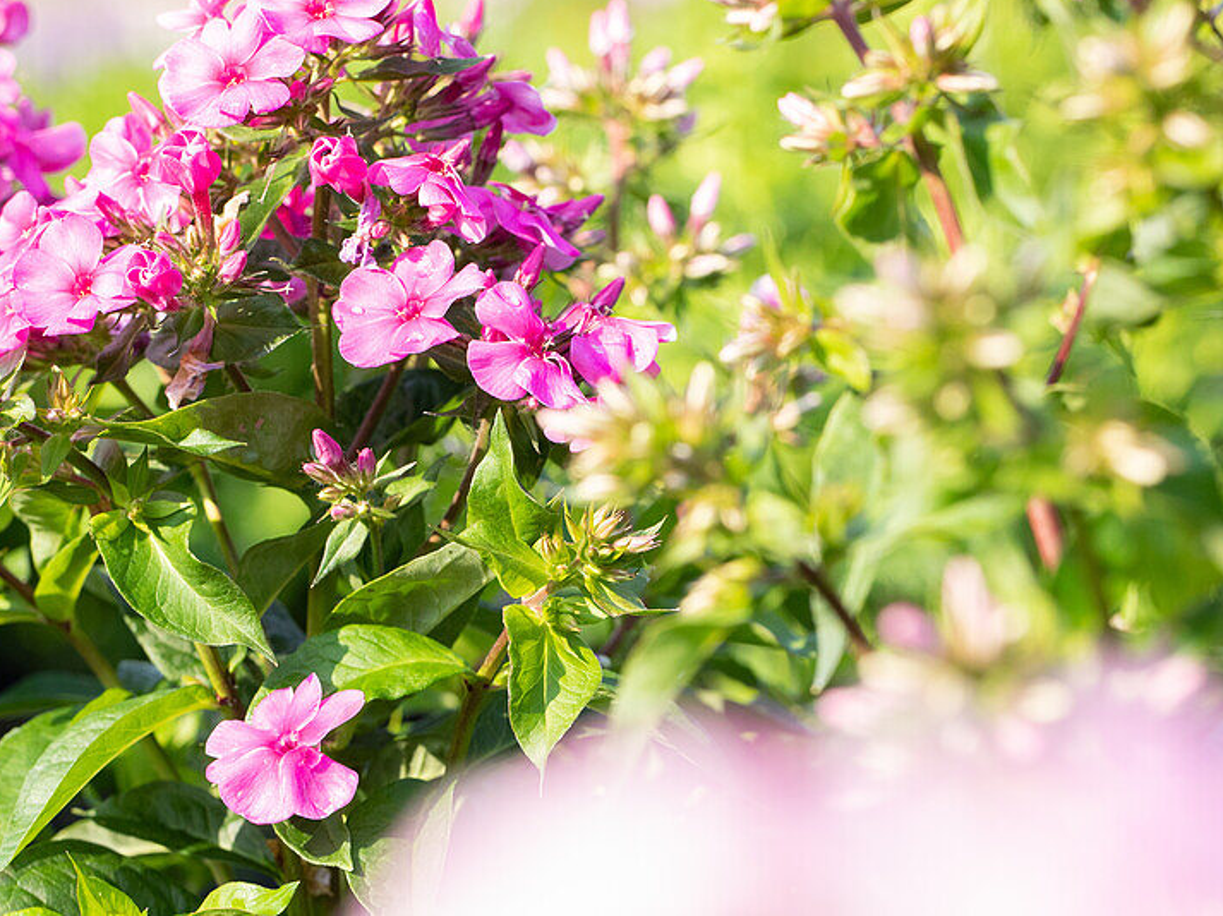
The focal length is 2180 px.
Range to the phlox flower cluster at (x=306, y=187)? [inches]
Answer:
17.3 inches
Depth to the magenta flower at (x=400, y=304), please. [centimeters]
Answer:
39.8 centimeters
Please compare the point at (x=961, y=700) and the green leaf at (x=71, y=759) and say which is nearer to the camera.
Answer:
the point at (x=961, y=700)
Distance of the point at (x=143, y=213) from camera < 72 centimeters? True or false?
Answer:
true
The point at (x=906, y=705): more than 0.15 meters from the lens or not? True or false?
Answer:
true
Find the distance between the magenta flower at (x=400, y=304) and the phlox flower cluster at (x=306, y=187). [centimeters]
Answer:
5.2 centimeters
